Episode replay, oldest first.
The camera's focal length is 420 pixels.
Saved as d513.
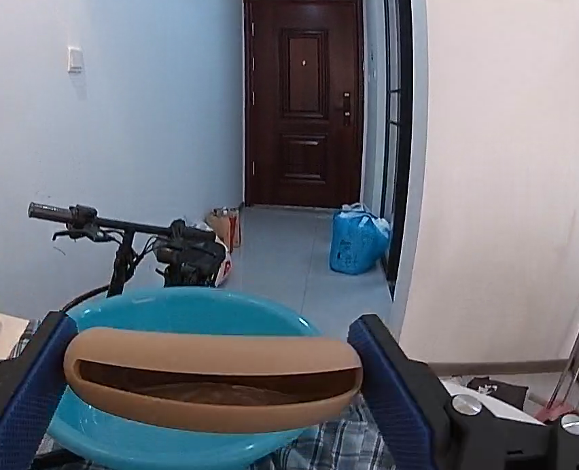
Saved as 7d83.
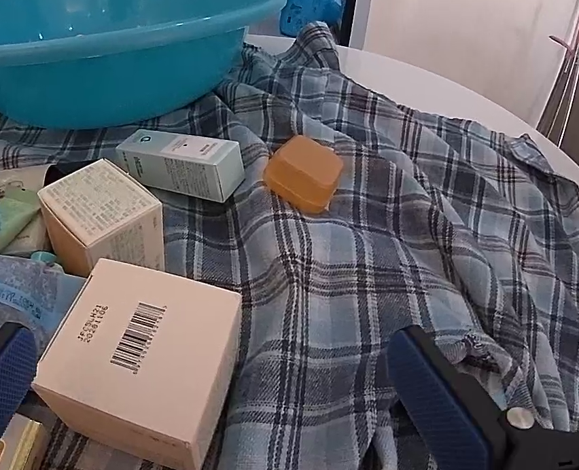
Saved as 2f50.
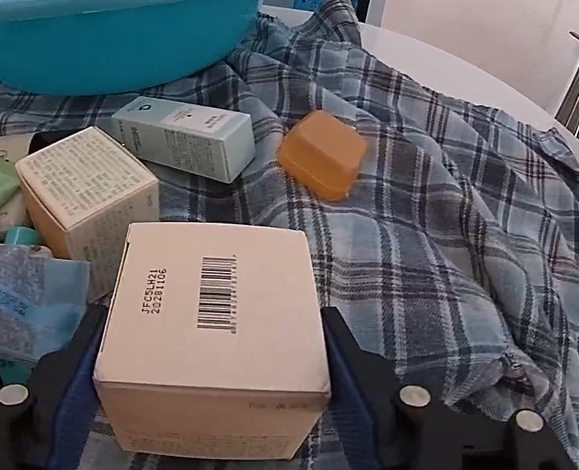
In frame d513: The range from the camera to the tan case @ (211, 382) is 0.08 m.
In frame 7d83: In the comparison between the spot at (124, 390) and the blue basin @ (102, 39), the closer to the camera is the spot at (124, 390).
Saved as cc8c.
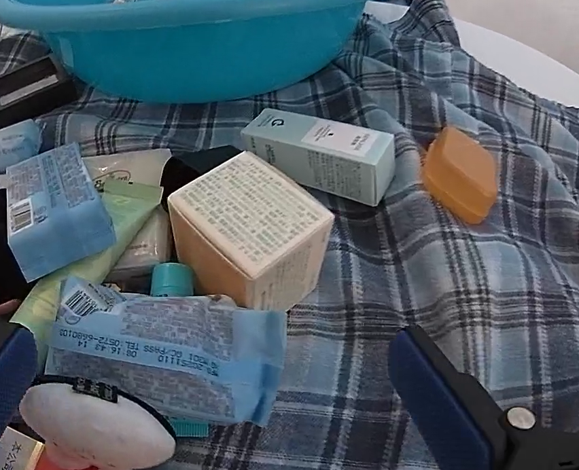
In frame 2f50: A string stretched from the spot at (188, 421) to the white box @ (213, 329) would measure 0.03 m.
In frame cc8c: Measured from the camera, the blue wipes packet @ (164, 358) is 0.12 m away.
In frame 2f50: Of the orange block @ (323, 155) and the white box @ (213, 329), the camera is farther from the orange block.
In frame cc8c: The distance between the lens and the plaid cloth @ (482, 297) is 0.16 m.
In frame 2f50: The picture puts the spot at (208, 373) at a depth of 0.09 m.
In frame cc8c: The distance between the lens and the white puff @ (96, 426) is 0.10 m.
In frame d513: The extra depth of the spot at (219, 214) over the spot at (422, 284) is 1.41 m.
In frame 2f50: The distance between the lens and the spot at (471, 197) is 0.22 m.
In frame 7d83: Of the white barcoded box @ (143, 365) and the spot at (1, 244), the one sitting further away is the spot at (1, 244).
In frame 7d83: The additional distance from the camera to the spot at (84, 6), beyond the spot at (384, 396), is 0.25 m.
